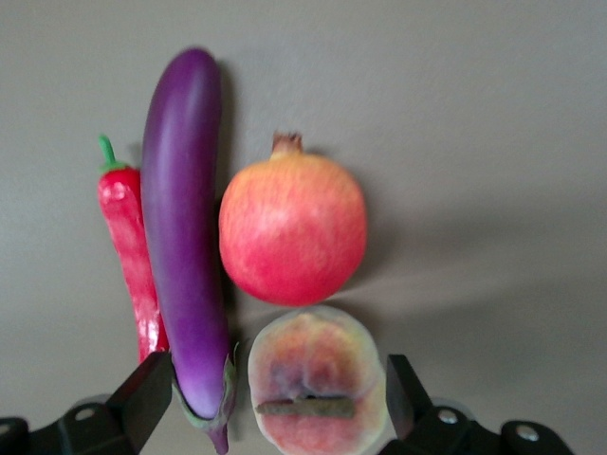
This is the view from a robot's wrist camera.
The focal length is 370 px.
distance camera to the surface at column 113, row 282 (centimeters): 25.4
the surface at column 549, row 404 camera depth (centimeters): 21.9
estimated 3D distance, the surface at column 554, row 390 to the surface at column 290, row 424 (centimeters): 16.2
dist the surface at column 549, row 404 to the surface at column 113, row 282 (centimeters): 29.1
the surface at column 374, row 379 z distance from camera (centimeters): 18.0
farther of the surface at column 554, row 390 and the surface at column 290, row 424: surface at column 554, row 390
the surface at column 231, row 64 z distance from camera (centimeters): 22.3
the surface at column 317, row 185 range from camera (centimeters): 16.4
